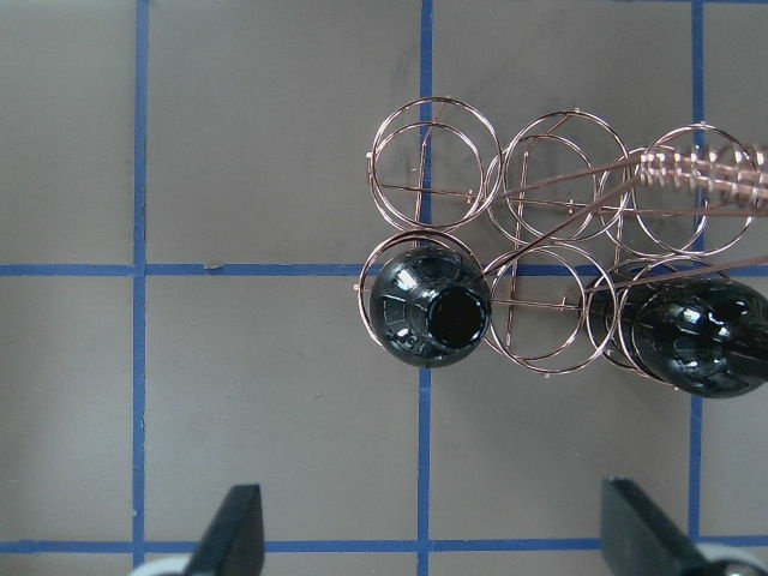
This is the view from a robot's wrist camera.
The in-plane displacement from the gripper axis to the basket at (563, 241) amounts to 13.1 centimetres right and 6.9 centimetres up.
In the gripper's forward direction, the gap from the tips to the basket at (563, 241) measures 29.9 centimetres.
